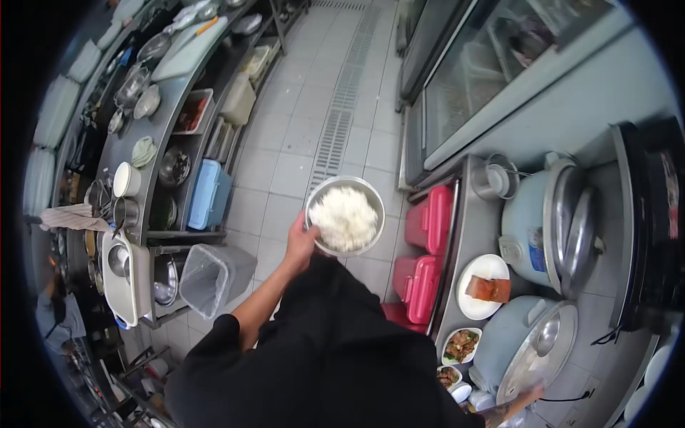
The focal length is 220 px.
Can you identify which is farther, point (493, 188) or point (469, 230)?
point (469, 230)

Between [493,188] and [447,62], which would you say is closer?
[493,188]

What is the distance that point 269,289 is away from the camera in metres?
0.379

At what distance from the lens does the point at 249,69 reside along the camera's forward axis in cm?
110.6

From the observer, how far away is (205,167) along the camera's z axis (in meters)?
0.936

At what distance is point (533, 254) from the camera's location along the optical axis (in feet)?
1.669

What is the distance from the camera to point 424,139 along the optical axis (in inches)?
40.08

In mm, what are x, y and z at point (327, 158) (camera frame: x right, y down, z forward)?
(-224, -417, 1468)

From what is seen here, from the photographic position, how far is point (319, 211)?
0.473 metres

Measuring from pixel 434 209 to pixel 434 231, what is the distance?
98 mm

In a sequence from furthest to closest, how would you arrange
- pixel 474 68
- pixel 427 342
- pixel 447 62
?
1. pixel 447 62
2. pixel 474 68
3. pixel 427 342

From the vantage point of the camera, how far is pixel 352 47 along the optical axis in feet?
5.085

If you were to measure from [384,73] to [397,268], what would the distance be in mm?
1554

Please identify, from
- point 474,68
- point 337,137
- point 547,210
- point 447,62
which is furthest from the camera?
point 337,137

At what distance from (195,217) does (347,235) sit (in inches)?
38.07

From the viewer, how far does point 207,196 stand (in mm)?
948

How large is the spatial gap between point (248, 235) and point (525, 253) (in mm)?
1550

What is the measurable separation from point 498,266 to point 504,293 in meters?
0.106

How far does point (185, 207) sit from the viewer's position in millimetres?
859

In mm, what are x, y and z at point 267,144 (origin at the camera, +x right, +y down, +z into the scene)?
(-669, -540, 1430)

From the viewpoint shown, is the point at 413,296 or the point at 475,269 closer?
the point at 475,269

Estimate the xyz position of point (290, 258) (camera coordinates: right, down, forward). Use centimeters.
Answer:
(-13.6, 7.6, 41.4)

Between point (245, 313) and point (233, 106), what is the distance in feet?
3.842
